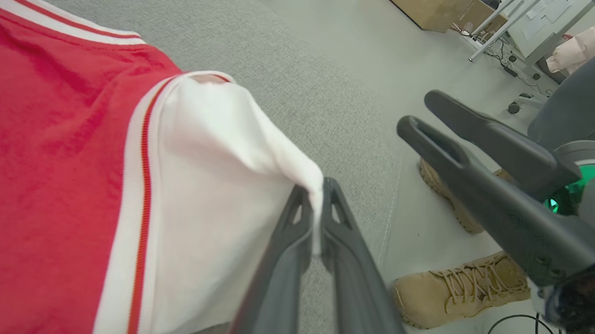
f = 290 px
**Question:** Depth to the point at (312, 127), please.
**Answer:** 10.6 inches.

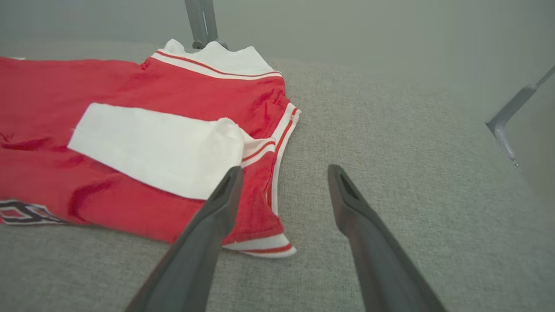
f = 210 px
**Question:** Depth to the point at (292, 81), please.
**Answer:** 10.8 inches.

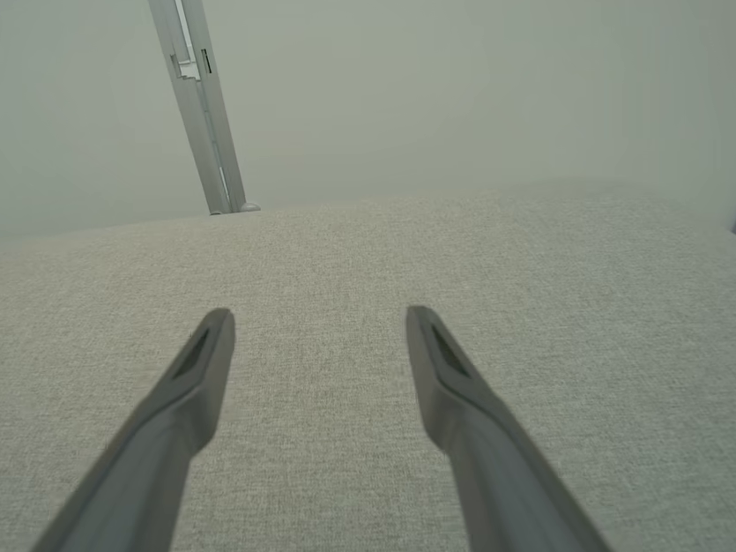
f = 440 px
**Question:** Depth to the point at (285, 313), please.
**Answer:** 11.3 inches.

